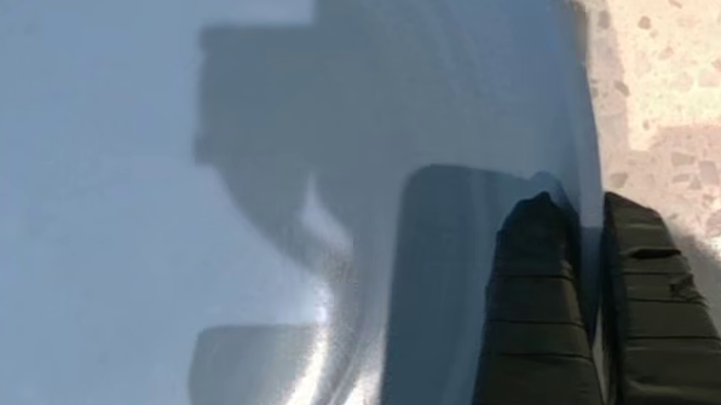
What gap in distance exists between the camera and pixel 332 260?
0.554 feet

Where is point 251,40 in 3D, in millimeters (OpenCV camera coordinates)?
(-22, -33, 174)

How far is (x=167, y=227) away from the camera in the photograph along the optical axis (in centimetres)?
17.5

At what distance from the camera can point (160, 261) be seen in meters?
0.175

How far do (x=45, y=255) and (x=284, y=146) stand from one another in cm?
5.6

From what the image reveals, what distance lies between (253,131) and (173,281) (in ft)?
0.117

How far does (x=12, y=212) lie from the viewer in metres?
0.183

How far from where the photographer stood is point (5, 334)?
0.181 m

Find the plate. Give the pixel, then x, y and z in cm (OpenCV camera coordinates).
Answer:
(96, 243), at (-5.4, 0.9, 17.8)

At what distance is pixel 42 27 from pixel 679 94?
0.432 feet

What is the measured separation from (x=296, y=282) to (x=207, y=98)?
0.141 ft

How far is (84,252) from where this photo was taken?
0.586 feet

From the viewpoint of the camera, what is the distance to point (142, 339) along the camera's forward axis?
6.89 inches

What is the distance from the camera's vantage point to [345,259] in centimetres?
16.8

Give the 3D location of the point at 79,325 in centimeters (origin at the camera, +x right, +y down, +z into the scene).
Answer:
(-5.8, 2.6, 17.8)
